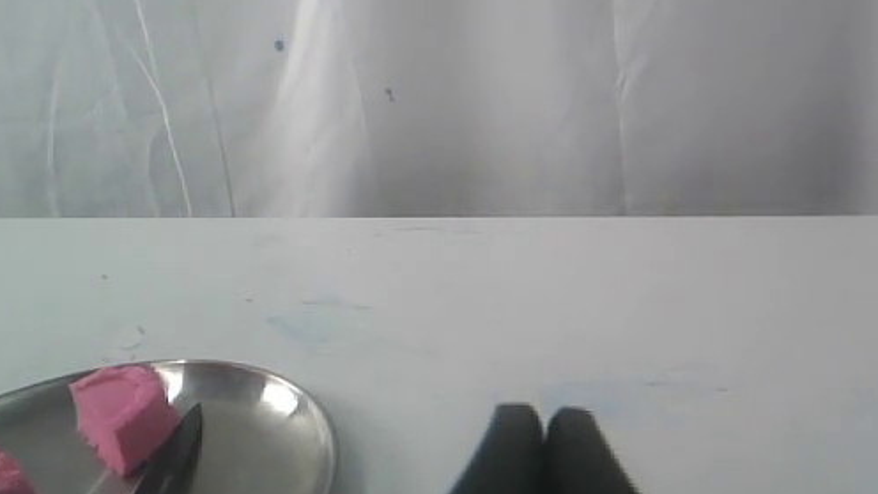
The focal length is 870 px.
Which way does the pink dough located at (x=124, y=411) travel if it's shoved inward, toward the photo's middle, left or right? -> right
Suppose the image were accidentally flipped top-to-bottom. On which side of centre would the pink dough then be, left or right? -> left
